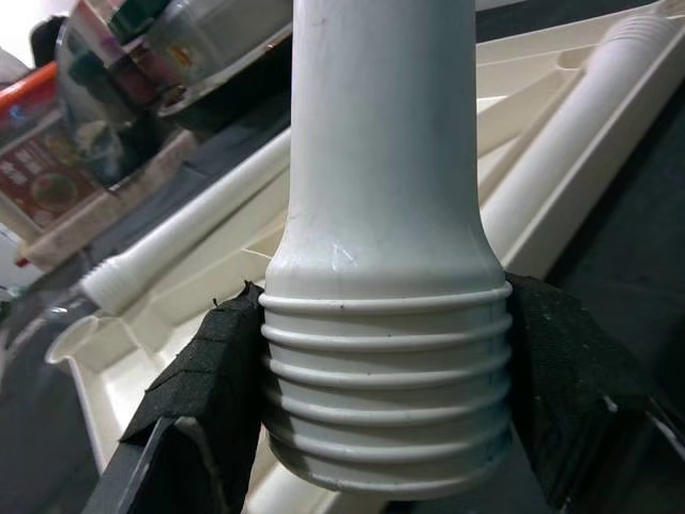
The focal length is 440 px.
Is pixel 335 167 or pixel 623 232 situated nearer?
pixel 335 167

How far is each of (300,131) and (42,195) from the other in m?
1.09

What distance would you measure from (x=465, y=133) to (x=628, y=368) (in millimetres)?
46

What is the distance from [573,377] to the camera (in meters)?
0.06

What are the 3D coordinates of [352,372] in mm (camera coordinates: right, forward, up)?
(1, 70, -19)

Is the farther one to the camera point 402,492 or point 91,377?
point 91,377

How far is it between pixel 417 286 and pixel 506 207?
124mm

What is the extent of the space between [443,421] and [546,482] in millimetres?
19

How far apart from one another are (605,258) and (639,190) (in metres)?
0.04

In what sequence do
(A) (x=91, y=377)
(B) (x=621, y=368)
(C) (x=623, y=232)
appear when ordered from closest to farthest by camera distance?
(B) (x=621, y=368)
(C) (x=623, y=232)
(A) (x=91, y=377)

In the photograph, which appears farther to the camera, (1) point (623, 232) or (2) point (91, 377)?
(2) point (91, 377)

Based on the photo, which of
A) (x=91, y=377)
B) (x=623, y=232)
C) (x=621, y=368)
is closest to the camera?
(x=621, y=368)

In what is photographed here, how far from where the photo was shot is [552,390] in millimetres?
67

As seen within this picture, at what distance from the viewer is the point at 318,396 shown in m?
0.07

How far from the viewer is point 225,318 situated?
0.08m

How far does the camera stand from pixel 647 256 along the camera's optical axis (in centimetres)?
19.1

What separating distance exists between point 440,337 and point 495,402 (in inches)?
0.67

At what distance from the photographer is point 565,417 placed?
6.4cm

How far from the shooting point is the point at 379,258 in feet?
0.24

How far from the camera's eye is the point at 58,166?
3.079ft

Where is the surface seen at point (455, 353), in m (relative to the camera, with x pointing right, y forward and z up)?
(0.018, 0.071, -0.016)

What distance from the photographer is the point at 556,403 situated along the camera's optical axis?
0.07 metres

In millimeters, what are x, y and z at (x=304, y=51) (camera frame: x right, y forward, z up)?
(-8, 80, 38)
